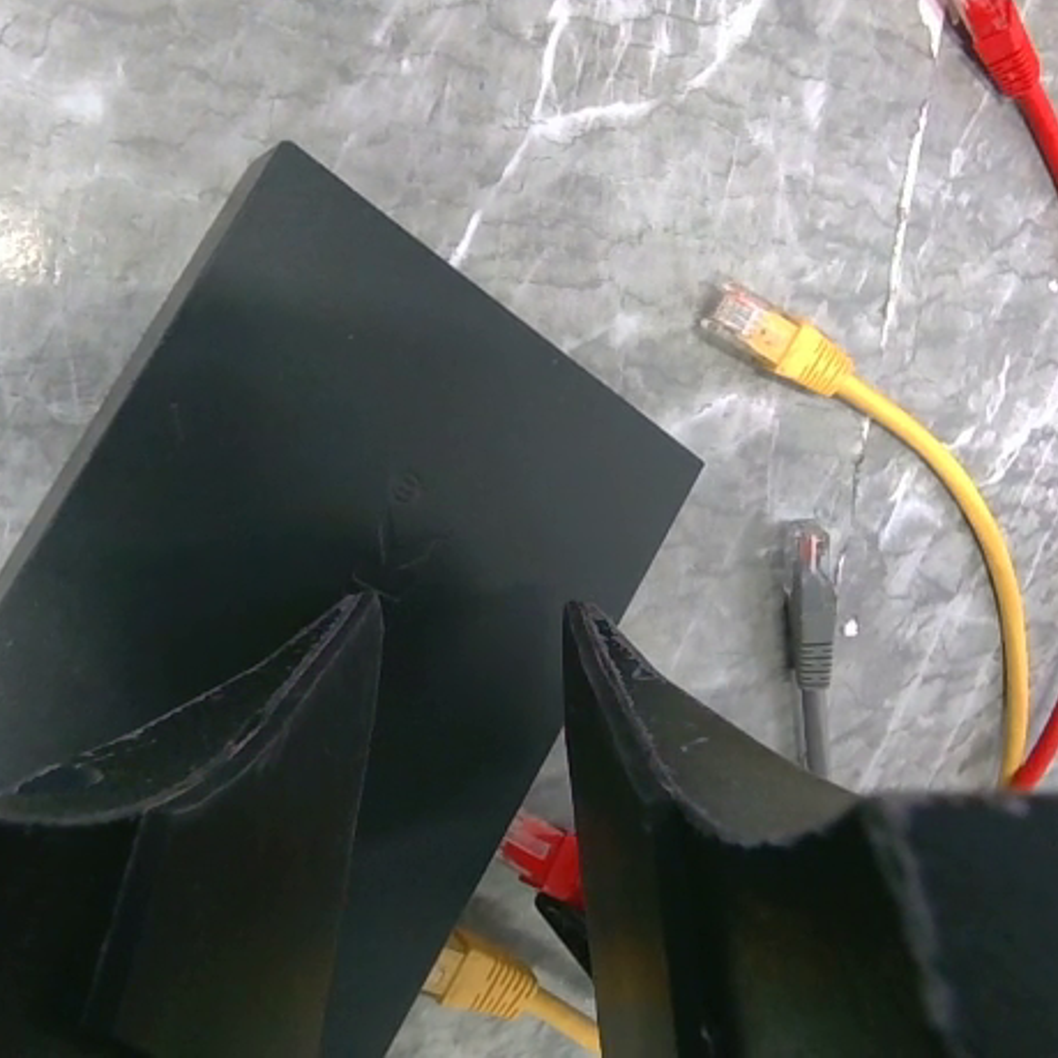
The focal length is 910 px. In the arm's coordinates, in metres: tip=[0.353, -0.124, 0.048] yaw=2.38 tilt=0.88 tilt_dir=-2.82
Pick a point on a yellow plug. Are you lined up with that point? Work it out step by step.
Yellow plug: at (789, 344)
Spot straight below the gripper: (441, 605)
Offset right in the picture ≈ 0.097 m
Offset up in the picture ≈ 0.048 m
Picture right, in the arm's axes = (cos(yaw), sin(yaw)) = (cos(2.38), sin(2.38)) = (-0.724, 0.690)
Picture up, in the arm's axes = (-sin(yaw), cos(yaw)) = (-0.690, -0.724)
Move = offset right · picture right + offset up · picture up = 0.097 · (-0.724, 0.690) + 0.048 · (-0.690, -0.724) = (-0.103, 0.032) m
Target = tip + move = (0.353, -0.124) + (-0.103, 0.032) = (0.250, -0.092) m
Distance to move = √((-0.103)² + 0.032²) = 0.108 m
Lined up (within 0.02 m)? 0.108 ≥ 0.02, so no
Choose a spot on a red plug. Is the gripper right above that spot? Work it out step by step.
Red plug: at (542, 851)
Spot straight below the gripper: (441, 605)
Offset right in the picture ≈ 0.027 m
Offset up in the picture ≈ -0.057 m
Picture right, in the arm's axes = (cos(yaw), sin(yaw)) = (cos(2.38), sin(2.38)) = (-0.724, 0.690)
Picture up, in the arm's axes = (-sin(yaw), cos(yaw)) = (-0.690, -0.724)
Move = offset right · picture right + offset up · picture up = 0.027 · (-0.724, 0.690) + (-0.057) · (-0.690, -0.724) = (0.020, 0.060) m
Target = tip + move = (0.353, -0.124) + (0.020, 0.060) = (0.373, -0.064) m
Distance to move = √(0.020² + 0.060²) = 0.063 m
Lined up (within 0.02 m)? 0.063 ≥ 0.02, so no
